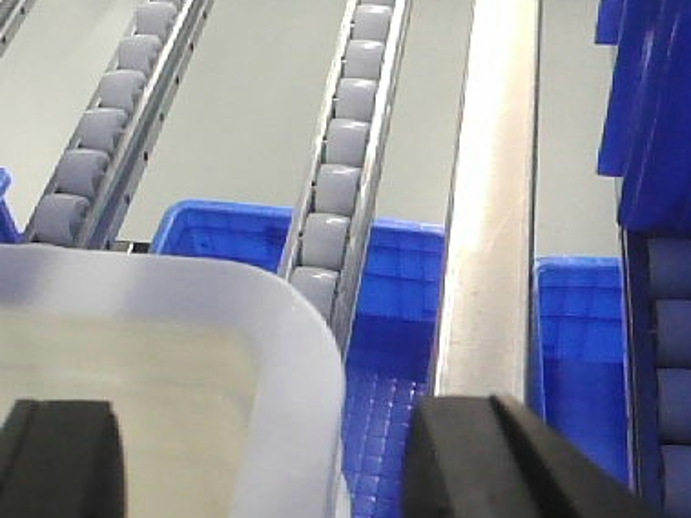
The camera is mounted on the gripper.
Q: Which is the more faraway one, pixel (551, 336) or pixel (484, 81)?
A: Pixel (551, 336)
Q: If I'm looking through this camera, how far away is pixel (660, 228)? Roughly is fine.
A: 44 cm
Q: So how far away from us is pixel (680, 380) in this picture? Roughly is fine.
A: 40 cm
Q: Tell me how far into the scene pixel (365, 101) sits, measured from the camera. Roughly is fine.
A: 52 cm
